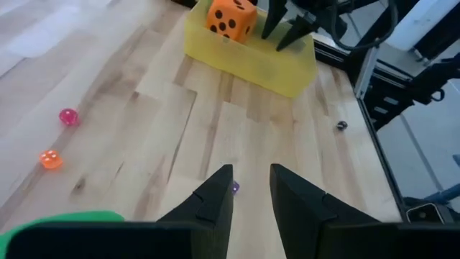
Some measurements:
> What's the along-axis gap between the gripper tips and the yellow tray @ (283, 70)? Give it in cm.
33 centimetres.
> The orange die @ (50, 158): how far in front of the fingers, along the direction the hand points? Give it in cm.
11 centimetres.
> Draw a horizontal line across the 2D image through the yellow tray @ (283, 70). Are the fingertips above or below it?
Below.
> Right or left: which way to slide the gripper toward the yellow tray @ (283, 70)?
Right.
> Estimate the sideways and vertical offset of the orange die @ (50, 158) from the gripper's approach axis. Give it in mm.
195 millimetres left, then 50 millimetres down.
